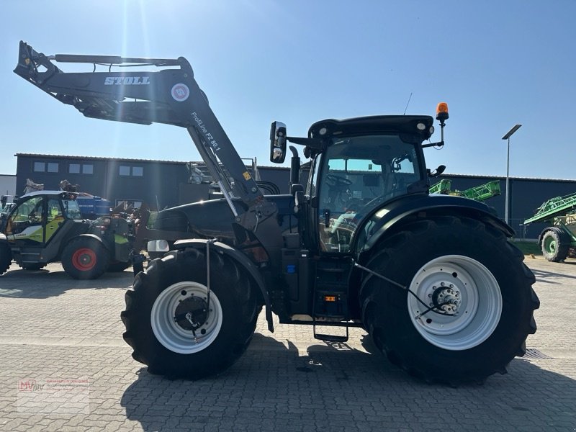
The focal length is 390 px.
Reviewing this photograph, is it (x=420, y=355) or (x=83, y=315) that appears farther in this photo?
(x=83, y=315)

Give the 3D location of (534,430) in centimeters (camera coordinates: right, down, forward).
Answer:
(187, 163, 296)

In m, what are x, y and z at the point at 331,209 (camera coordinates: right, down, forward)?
(0.47, -0.07, 4.26)

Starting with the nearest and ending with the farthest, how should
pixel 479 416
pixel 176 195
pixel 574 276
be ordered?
pixel 479 416 → pixel 574 276 → pixel 176 195

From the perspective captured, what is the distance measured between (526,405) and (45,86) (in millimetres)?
5985

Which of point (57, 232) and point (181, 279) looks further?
point (57, 232)

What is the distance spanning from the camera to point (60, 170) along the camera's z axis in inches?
1126

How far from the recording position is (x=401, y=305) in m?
3.62

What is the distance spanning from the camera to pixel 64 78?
4.53 meters

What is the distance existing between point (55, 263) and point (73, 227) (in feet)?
12.9

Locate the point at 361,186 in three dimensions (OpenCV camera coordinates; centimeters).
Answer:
(81, -32, 428)

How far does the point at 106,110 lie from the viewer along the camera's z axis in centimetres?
465

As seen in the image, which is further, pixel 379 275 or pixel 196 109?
pixel 196 109

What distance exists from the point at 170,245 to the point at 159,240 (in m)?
0.20

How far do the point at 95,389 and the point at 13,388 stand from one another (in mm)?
722

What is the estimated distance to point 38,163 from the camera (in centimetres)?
2878

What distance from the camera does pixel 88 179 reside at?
28484mm

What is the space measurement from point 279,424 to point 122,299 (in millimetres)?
5678

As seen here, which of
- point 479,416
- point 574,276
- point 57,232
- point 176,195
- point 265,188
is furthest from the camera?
point 176,195

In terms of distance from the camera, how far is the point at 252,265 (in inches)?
152

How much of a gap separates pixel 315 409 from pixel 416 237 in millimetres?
1766

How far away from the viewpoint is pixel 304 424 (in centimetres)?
296

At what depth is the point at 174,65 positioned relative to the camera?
446cm
